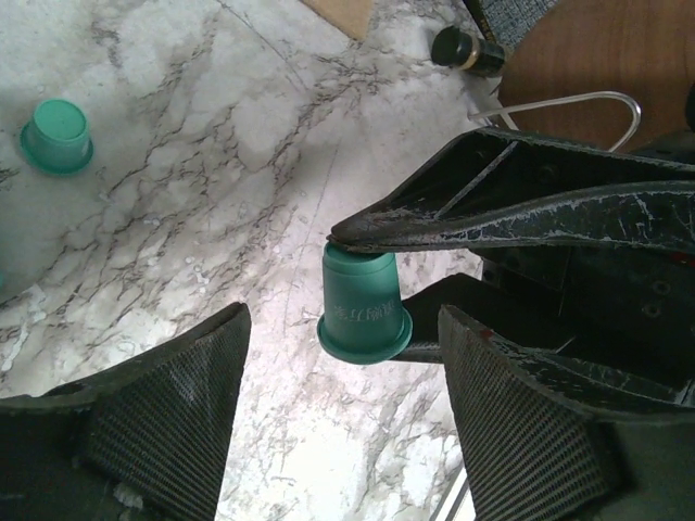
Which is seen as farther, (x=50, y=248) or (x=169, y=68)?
(x=169, y=68)

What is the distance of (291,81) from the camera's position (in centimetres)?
36.9

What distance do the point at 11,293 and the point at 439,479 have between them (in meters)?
0.341

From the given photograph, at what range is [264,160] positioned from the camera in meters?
0.336

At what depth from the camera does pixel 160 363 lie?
0.295 feet

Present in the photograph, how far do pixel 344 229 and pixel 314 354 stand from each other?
0.196m

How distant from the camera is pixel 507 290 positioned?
208 mm

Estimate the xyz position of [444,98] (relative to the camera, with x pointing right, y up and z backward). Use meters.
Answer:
(0.113, 0.190, -0.491)

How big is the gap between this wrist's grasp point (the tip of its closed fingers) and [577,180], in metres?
0.100

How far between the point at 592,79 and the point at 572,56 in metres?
0.030

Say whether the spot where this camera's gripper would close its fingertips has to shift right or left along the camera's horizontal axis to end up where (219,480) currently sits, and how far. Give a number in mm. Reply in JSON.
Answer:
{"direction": "left", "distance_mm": 29}

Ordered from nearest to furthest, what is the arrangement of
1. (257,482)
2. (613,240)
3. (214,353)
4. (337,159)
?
(214,353) < (613,240) < (257,482) < (337,159)

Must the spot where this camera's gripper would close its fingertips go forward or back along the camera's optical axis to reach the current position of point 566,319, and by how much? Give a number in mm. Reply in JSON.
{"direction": "forward", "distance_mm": 29}

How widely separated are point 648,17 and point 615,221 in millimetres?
382

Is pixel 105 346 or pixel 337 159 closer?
pixel 105 346

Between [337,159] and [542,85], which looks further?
[542,85]

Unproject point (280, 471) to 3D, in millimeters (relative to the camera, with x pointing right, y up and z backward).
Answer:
(-46, -143, -289)

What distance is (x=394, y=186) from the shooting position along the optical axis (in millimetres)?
412

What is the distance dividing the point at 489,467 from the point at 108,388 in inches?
3.31

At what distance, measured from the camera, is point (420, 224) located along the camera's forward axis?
14.3cm

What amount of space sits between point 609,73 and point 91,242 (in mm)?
478

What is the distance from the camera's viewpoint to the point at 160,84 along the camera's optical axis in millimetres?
301

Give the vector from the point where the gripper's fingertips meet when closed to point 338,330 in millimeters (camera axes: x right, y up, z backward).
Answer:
(3, -6, 0)

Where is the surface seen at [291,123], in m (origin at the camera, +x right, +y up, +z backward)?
(-0.047, 0.117, -0.359)

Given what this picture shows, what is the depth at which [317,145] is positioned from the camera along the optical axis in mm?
370

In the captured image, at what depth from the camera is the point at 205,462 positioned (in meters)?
0.105

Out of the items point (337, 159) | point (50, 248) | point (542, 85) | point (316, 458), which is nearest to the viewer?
point (50, 248)
